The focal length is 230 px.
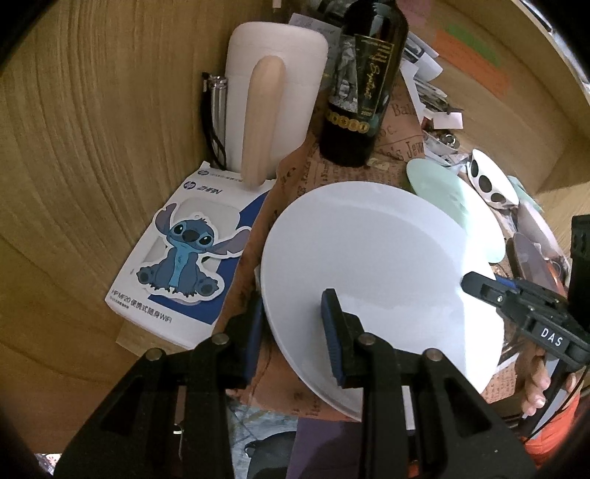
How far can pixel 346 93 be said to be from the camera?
20.7 centimetres

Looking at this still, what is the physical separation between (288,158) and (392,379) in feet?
0.654

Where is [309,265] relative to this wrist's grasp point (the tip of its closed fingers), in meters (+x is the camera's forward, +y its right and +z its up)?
(0.023, 0.010, 0.016)

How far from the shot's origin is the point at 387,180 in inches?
10.34

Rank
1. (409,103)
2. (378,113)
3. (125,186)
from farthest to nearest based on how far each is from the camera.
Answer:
(409,103), (378,113), (125,186)

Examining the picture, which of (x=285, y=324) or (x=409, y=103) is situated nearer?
(x=285, y=324)

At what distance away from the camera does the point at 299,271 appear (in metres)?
0.147

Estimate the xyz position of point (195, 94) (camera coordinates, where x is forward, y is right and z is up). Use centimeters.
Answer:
(13.8, -7.8, 11.1)

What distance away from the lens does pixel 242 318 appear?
96 mm

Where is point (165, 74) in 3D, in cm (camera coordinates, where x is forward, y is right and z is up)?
(9.6, -8.1, 10.1)

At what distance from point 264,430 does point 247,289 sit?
80.4 centimetres

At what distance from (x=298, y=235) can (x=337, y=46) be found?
0.220 meters

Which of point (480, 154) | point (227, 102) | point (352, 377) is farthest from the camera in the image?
point (480, 154)

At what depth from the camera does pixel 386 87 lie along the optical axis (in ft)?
0.638

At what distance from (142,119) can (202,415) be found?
14.6 cm

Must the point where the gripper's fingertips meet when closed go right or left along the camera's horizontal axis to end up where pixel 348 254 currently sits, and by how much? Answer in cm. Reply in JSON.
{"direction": "right", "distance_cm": 4.0}

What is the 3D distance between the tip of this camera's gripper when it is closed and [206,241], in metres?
0.070

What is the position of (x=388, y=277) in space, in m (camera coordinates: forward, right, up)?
(0.163, 0.072, -0.031)

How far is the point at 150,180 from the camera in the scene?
13.0cm

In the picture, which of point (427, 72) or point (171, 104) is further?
point (427, 72)

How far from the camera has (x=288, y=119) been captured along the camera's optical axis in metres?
0.176

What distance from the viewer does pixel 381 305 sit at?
14.7 cm

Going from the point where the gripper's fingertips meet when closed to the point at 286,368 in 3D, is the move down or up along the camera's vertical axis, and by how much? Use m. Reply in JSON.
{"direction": "down", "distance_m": 0.047}

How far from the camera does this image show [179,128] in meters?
0.139

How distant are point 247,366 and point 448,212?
296 millimetres

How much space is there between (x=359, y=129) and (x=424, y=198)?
0.117m

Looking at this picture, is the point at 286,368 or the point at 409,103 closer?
the point at 286,368
